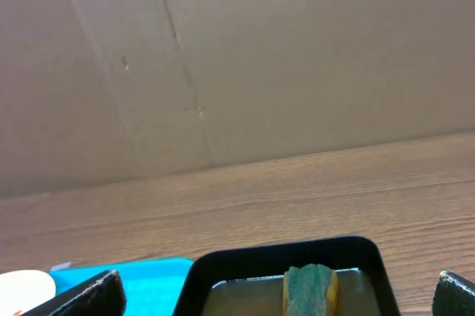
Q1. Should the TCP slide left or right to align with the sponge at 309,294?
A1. Right

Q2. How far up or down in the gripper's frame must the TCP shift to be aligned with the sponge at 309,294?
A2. Down: 14.8 centimetres

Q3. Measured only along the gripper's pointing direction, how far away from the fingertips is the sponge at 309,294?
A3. Approx. 14.2 centimetres

